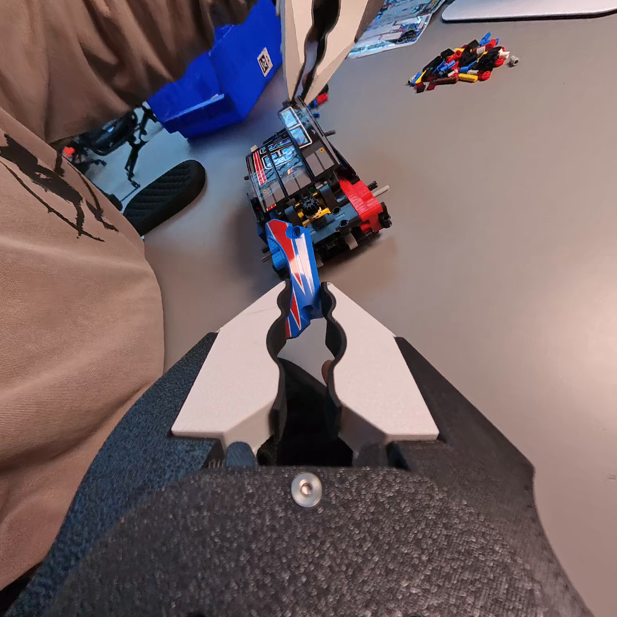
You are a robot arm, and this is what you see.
What's the camera's distance to the point at 360,267, in millimeters? -> 224 mm
Which sits in front relative to the camera, the point at 367,147 or the point at 172,146? -> the point at 367,147
Give me the range from the camera to the point at 432,315. Use millimeters. -> 179 mm
Farther one, the point at 580,51 or the point at 44,164? -> the point at 44,164
How far away does the point at 217,19 sit from the point where this was shot, in millimeters? -> 306 mm
Please compute the straight-line distance between the point at 44,164 and the point at 172,146. Use millimeters. -> 398 mm
